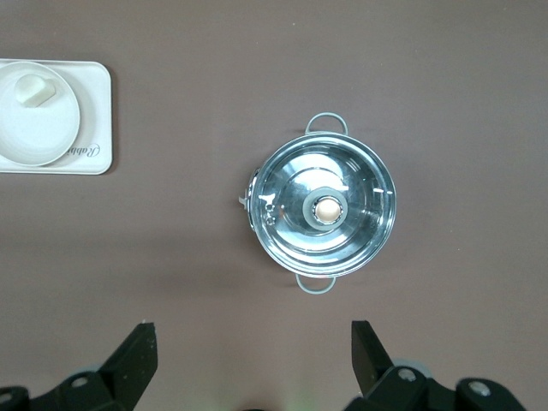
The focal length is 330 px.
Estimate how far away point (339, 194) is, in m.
0.51
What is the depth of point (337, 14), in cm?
64.7
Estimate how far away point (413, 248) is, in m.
0.69
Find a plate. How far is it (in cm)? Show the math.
Position in the image: (37, 134)
Endpoints: (40, 64), (40, 165)
Size in the image = 165 - 64 = 101 px
Real size ≈ 19.7 cm
Distance from the camera = focal length × real size / size in the image = 330 × 19.7 / 101 = 64.4 cm
